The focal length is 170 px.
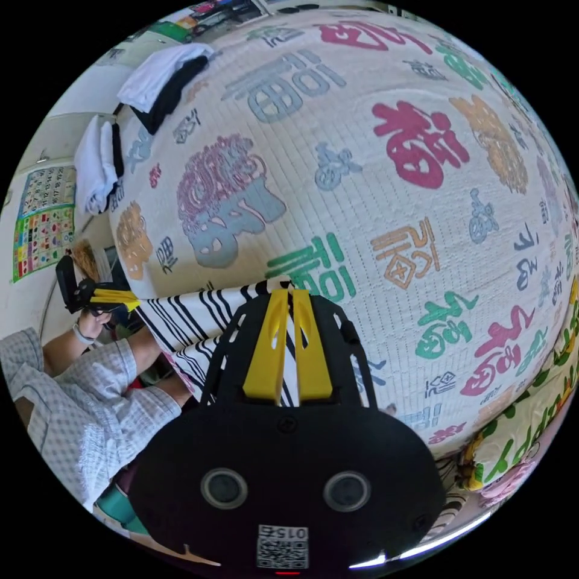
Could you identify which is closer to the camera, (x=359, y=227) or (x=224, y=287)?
(x=359, y=227)

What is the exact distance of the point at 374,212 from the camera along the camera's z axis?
0.139 m

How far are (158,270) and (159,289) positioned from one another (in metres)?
0.040

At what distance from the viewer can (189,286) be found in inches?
9.34

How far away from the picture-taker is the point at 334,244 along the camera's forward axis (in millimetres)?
161

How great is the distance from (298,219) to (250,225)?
55mm

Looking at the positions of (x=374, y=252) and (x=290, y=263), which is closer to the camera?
(x=374, y=252)

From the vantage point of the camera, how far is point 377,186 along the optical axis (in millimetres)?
129

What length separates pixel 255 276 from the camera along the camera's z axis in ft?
0.648

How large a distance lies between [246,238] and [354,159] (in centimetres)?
14.3

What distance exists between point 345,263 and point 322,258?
2.3 centimetres

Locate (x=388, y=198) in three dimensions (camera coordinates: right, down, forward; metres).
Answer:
(0.093, -0.091, 0.130)

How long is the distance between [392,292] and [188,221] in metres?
0.270

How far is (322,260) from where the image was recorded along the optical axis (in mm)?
169

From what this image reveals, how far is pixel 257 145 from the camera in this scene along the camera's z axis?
0.142m

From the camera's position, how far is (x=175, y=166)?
17.3 cm

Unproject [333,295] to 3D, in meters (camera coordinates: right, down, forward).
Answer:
(0.046, 0.002, 0.177)

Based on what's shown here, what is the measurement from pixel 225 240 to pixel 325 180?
0.133 meters

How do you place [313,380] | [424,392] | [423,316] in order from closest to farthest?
[313,380], [423,316], [424,392]

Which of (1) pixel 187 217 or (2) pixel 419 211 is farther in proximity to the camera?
(1) pixel 187 217

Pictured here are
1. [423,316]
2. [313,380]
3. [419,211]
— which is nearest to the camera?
[313,380]

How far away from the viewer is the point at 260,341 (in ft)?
0.263

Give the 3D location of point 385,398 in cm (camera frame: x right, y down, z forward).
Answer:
(14.6, 16.1, 20.6)
